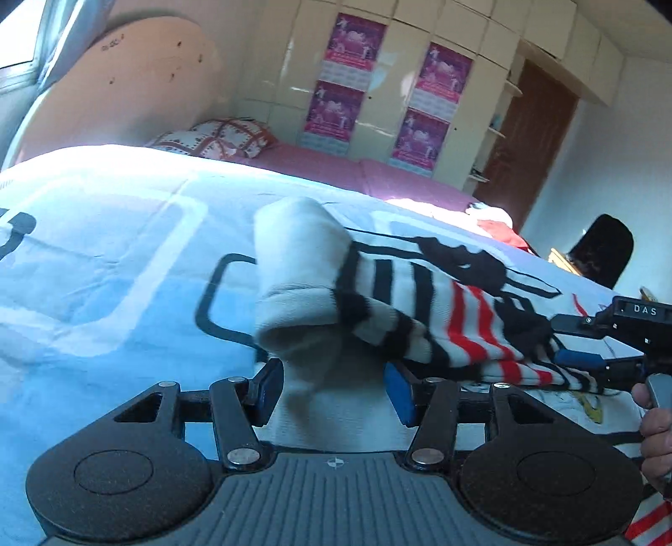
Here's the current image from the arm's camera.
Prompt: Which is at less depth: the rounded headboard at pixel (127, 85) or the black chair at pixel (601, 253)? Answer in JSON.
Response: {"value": "rounded headboard"}

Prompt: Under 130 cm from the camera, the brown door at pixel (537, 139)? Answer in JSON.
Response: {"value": false}

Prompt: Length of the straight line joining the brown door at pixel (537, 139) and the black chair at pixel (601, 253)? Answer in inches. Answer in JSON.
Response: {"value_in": 58.4}

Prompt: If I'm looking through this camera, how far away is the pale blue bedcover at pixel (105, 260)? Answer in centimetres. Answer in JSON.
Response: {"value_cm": 20.6}

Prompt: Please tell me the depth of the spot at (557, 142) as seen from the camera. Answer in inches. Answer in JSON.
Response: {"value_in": 104.1}

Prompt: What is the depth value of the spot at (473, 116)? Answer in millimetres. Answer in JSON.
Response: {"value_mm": 2214}

